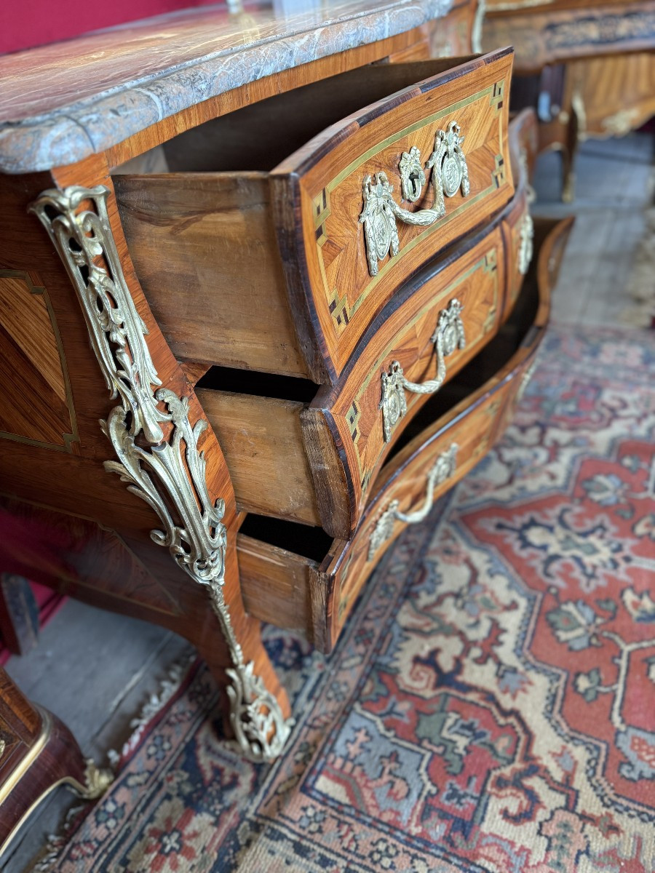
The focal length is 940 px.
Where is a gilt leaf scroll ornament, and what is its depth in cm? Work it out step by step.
Position in the image: (156, 451)
Opposite edges: (65, 189), (274, 756)
Span in pixels = sqrt((274 - 65)^2 + (756 - 189)^2) = 604 px
Actual span ≈ 70.0 cm
Distance = focal length * actual span / span in pixels = 940 * 70.0 / 604 = 108.9 cm
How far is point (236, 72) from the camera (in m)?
1.08
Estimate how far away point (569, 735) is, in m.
1.54
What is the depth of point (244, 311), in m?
1.06
